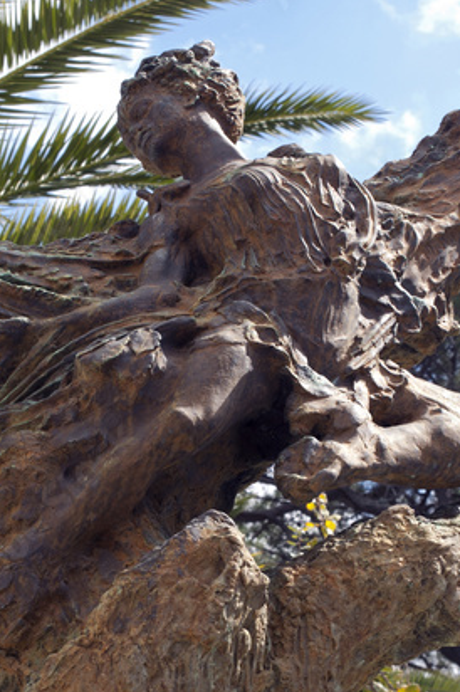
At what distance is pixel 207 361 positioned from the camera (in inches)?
123

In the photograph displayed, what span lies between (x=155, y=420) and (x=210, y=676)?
2.19 feet

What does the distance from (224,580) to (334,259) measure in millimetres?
1136

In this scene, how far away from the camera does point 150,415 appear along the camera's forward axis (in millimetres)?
3043

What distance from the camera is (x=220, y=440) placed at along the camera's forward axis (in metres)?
3.31

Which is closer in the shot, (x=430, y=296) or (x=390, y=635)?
(x=390, y=635)

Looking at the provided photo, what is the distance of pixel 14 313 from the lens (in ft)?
11.2

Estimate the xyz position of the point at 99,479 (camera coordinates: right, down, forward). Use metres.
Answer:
(-0.28, 0.29, 2.96)

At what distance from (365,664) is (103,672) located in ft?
2.30

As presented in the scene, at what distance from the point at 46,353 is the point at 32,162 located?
3940 mm

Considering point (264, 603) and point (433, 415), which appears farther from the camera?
point (433, 415)

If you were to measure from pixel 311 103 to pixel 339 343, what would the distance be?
4.81 meters

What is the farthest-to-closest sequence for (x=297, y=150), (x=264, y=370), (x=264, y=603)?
(x=297, y=150), (x=264, y=370), (x=264, y=603)

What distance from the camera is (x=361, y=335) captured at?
359cm

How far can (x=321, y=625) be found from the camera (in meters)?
2.87

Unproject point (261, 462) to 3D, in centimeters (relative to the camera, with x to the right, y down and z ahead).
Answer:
(8, 30, 345)

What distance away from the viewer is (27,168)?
7072mm

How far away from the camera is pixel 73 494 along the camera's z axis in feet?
9.62

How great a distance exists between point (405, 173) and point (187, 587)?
206cm

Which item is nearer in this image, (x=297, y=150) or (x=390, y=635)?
(x=390, y=635)

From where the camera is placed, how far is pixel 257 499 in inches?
472

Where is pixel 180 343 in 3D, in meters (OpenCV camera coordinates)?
(-0.12, 0.00, 3.26)

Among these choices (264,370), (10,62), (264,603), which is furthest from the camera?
(10,62)
